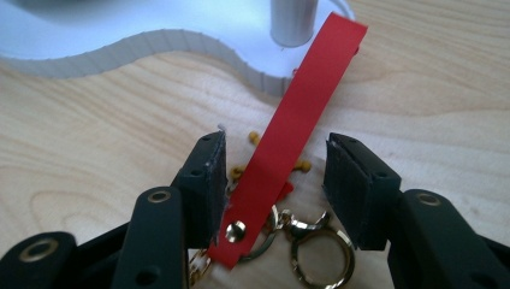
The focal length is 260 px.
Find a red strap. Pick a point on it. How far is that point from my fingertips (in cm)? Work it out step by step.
Where the fingertips would meet: at (275, 159), depth ≈ 11.2 cm
Red strap: at (333, 48), depth ≈ 10.0 cm
Forward = object depth - fingertip depth = 10.0 - 11.2 = -1.2 cm
Right of the fingertips ≈ 2.2 cm
Down from the fingertips ≈ -4.3 cm
Total distance = √(forward² + right² + down²) = √((-1.2)² + 2.2² + (-4.3)²) = 5.0 cm
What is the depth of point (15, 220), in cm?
11.7
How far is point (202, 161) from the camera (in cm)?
7.4
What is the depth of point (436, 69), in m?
0.124
